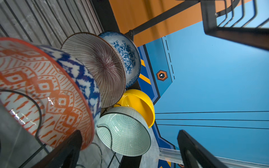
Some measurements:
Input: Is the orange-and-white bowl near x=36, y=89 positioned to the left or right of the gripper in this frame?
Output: left
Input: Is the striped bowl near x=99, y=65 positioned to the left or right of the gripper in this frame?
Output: left
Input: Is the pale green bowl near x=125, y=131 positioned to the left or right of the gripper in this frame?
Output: left
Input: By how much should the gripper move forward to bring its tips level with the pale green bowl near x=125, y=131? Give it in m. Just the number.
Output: 0.096
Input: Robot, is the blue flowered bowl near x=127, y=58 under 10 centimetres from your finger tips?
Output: No
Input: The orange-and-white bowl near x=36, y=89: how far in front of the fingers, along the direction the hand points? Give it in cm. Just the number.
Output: 4.5
